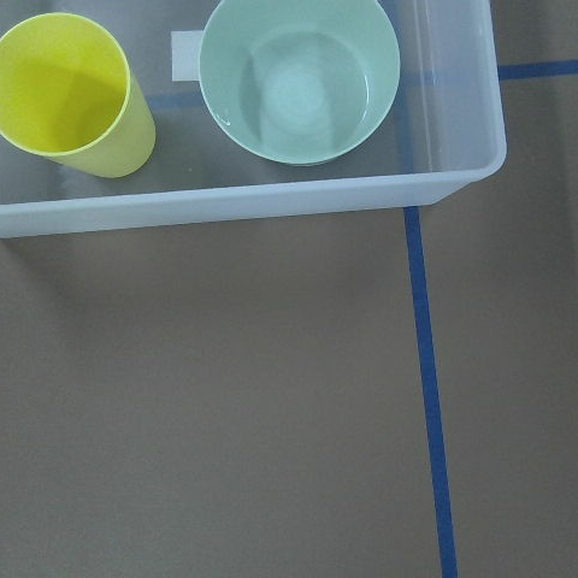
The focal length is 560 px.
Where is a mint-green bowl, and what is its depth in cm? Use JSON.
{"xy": [300, 75], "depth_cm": 37.6}
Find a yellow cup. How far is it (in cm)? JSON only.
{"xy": [64, 99], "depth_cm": 34.9}
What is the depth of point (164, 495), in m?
0.358
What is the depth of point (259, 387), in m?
0.364
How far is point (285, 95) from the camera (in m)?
0.375
